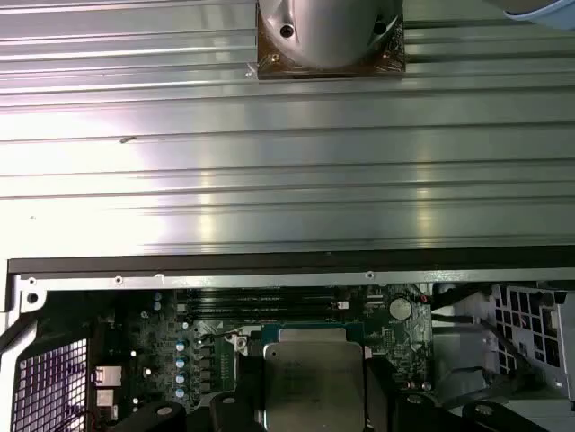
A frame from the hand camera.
measured depth of the spot at (443, 354): 34 centimetres
farther of the cpu at (314, 382) and the spot at (302, 212): the spot at (302, 212)
the spot at (239, 109) z-depth: 39 centimetres
camera-to-spot at (19, 148) distance: 39 centimetres
range the cpu at (314, 382) to the spot at (239, 109): 31 centimetres
